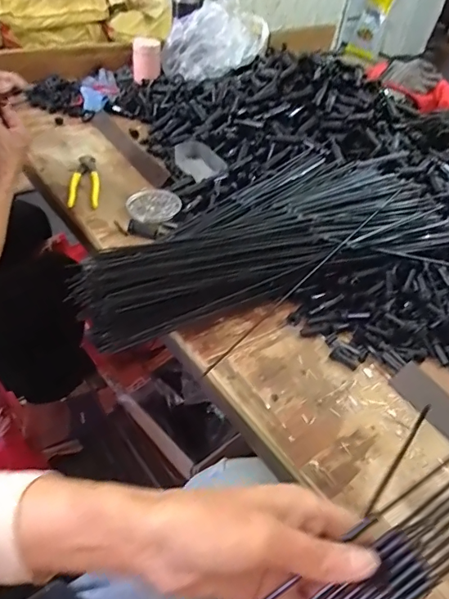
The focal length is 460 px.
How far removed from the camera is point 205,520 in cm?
23.3

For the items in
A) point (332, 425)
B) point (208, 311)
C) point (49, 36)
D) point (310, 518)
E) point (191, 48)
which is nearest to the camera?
point (310, 518)

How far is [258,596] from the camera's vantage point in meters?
0.252

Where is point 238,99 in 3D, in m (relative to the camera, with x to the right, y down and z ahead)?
(0.029, -0.407, 0.959)

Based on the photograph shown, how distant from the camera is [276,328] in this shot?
62.2 cm

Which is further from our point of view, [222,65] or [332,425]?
[222,65]

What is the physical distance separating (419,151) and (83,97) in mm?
733

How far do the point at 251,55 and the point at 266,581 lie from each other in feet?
3.692

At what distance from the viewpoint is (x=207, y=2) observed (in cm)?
106.2

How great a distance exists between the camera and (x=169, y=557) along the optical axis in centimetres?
23.7

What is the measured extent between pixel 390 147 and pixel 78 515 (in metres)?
0.851

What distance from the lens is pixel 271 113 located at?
0.903m

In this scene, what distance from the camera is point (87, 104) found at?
1038 mm

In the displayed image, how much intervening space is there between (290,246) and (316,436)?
0.860 ft

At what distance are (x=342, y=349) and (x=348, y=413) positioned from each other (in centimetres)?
9.4

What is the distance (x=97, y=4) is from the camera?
6.394ft

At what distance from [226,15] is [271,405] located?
937 millimetres

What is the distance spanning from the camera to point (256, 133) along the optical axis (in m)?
0.895

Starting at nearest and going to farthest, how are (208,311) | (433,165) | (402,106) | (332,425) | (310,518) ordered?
(310,518) → (332,425) → (208,311) → (433,165) → (402,106)

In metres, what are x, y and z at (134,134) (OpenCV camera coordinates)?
(-0.188, -0.344, 0.981)

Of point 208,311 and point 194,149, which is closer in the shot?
point 208,311

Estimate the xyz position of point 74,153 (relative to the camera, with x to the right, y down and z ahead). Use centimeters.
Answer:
(-29.8, -28.8, 92.7)

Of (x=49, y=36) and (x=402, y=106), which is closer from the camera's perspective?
(x=402, y=106)
